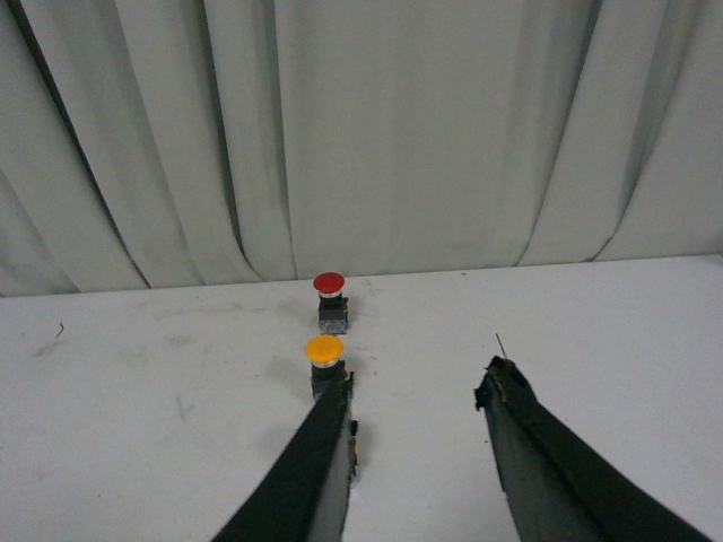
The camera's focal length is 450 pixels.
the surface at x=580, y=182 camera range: 573 mm
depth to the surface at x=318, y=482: 67 mm
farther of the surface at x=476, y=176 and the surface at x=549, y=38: the surface at x=476, y=176
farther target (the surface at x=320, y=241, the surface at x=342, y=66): the surface at x=320, y=241
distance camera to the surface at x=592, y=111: 512 mm
